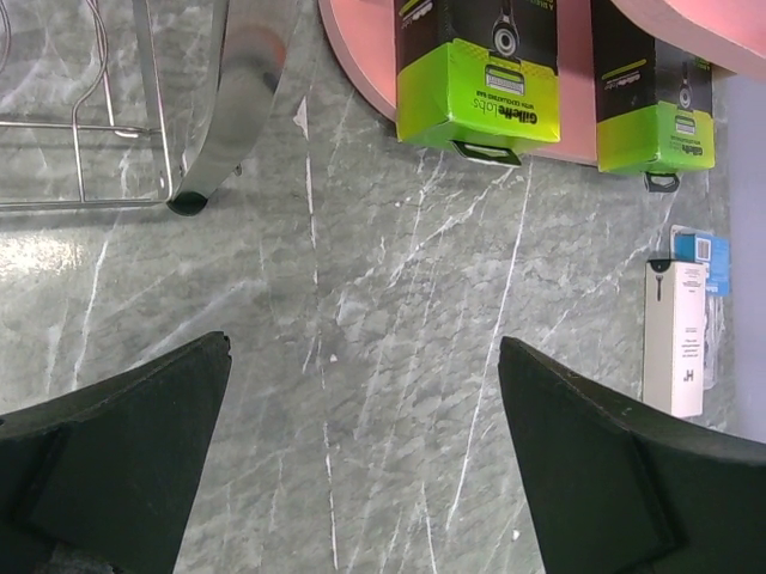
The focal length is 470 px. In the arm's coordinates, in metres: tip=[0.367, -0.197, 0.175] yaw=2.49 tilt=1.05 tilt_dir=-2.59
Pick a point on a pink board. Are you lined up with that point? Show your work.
Pink board: pixel (357, 24)
Spot straight below the gripper: (233, 331)
Offset right in the picture ≈ 0.060 m
Offset up in the picture ≈ 0.194 m
Picture right, in the arm's axes = (cos(yaw), sin(yaw)) = (cos(2.49), sin(2.49)) = (-0.795, 0.606)
Picture up, in the arm's axes = (-sin(yaw), cos(yaw)) = (-0.606, -0.795)
Move = offset right * picture right + offset up * picture up = 0.060 * (-0.795, 0.606) + 0.194 * (-0.606, -0.795) = (-0.165, -0.118) m
New position = tip + move = (0.367, -0.197) + (-0.165, -0.118) = (0.202, -0.315) m
Distance to move = sqrt((-0.165)^2 + (-0.118)^2) = 0.203 m
Lined up (within 0.02 m)? 0.203 >= 0.02, so no
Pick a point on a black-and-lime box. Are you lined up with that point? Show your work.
Black-and-lime box: pixel (476, 62)
Spot straight below the gripper: (233, 331)
Offset right in the picture ≈ 0.114 m
Offset up in the picture ≈ 0.161 m
Picture right, in the arm's axes = (cos(yaw), sin(yaw)) = (cos(2.49), sin(2.49)) = (-0.795, 0.606)
Picture up, in the arm's axes = (-sin(yaw), cos(yaw)) = (-0.606, -0.795)
Move = offset right * picture right + offset up * picture up = 0.114 * (-0.795, 0.606) + 0.161 * (-0.606, -0.795) = (-0.188, -0.059) m
New position = tip + move = (0.367, -0.197) + (-0.188, -0.059) = (0.179, -0.256) m
Distance to move = sqrt((-0.188)^2 + (-0.059)^2) = 0.197 m
Lined up (within 0.02 m)? 0.197 >= 0.02, so no
